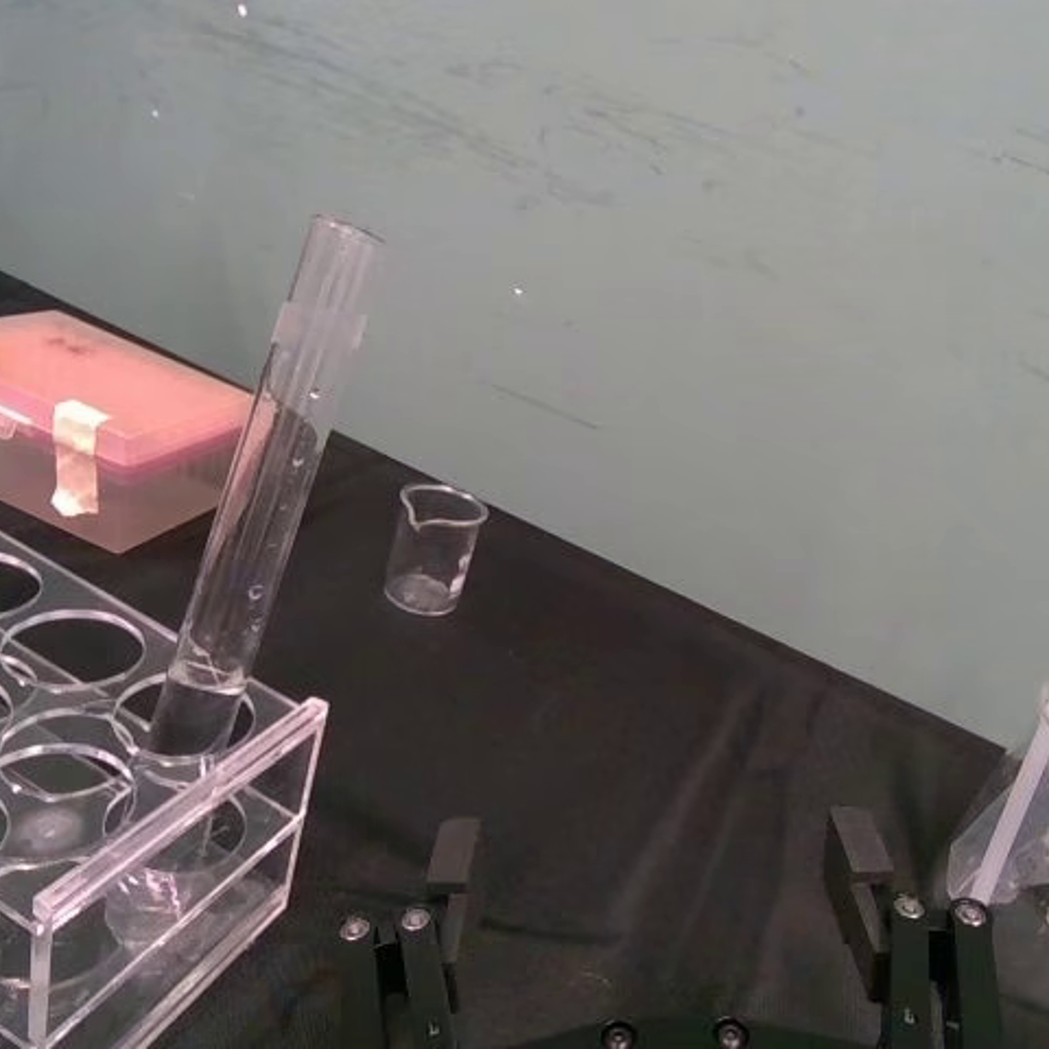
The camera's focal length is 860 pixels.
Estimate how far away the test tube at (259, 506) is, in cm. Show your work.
Real size ≈ 12.9 cm
Opposite edges: (177, 755), (353, 228)
Size in pixels = √((353 - 177)² + (755 - 228)²) = 556 px
Distance from the camera = focal length · real size / size in pixels = 860 · 12.9 / 556 = 20.0 cm
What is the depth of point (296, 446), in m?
0.19
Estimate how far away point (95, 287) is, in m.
0.92
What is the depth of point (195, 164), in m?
0.83
